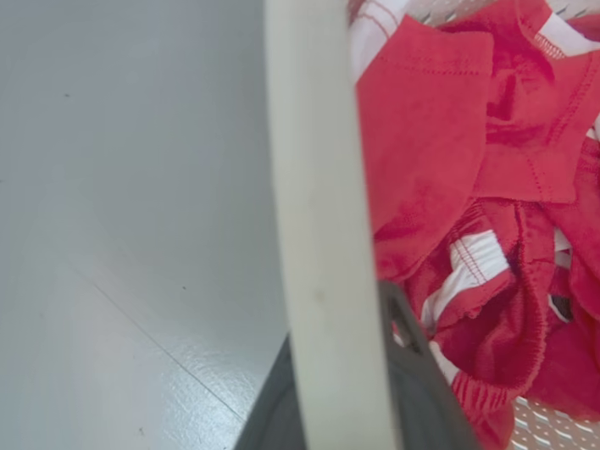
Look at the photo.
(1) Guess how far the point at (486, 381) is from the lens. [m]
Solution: Around 0.177 m.
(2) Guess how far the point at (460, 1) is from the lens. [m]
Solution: Around 0.183 m.
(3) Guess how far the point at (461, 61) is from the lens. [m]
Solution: Around 0.168 m.
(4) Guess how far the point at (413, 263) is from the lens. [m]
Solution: Around 0.175 m.
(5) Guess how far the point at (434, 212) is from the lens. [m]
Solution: Around 0.171 m.
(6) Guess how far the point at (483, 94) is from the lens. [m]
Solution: Around 0.166 m.
